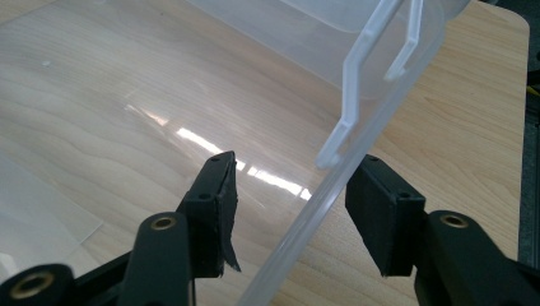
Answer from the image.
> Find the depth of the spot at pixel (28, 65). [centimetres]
The spot at pixel (28, 65) sits about 22.3 centimetres away.
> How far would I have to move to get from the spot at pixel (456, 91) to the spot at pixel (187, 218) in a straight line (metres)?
Straight line: 0.263 metres.
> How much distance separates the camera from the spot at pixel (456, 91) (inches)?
It's about 9.5 inches away.
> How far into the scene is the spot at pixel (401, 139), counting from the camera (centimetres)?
Close to 21.2 centimetres.
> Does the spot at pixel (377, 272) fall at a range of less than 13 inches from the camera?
Yes.
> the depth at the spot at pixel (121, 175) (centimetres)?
Approximately 18.2 centimetres.
